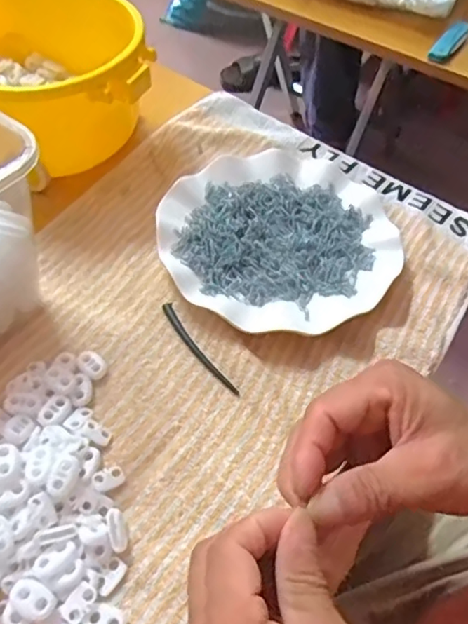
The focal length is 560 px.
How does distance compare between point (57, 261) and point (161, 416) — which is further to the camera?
point (57, 261)

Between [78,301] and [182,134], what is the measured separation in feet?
0.655

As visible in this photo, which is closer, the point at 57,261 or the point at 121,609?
the point at 121,609

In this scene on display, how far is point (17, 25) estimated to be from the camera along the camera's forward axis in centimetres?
52.5

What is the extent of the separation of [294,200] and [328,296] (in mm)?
99

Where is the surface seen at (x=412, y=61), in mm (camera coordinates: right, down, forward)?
(219, -307, 659)

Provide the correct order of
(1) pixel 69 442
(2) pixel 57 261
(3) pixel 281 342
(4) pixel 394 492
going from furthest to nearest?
(2) pixel 57 261
(3) pixel 281 342
(1) pixel 69 442
(4) pixel 394 492

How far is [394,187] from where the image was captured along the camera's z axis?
1.649 ft

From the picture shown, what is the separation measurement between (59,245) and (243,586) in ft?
0.982

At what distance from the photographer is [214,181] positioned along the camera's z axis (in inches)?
18.53

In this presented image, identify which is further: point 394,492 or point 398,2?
point 398,2

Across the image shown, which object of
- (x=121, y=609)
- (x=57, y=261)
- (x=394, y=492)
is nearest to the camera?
(x=394, y=492)

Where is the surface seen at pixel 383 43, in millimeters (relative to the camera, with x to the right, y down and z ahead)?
(185, -333, 666)

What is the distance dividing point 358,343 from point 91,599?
22.5 cm

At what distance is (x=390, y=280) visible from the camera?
1.359 feet

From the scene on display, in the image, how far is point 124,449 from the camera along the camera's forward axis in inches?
14.10

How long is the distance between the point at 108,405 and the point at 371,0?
2.014ft

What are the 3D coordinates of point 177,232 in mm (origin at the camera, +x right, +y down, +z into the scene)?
(-43, -62, 432)

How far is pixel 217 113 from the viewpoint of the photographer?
0.554m

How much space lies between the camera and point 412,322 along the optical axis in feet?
1.356

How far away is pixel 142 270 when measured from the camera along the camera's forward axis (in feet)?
1.422

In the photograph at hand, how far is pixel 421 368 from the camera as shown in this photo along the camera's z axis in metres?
0.395

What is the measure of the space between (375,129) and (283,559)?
1.168 metres
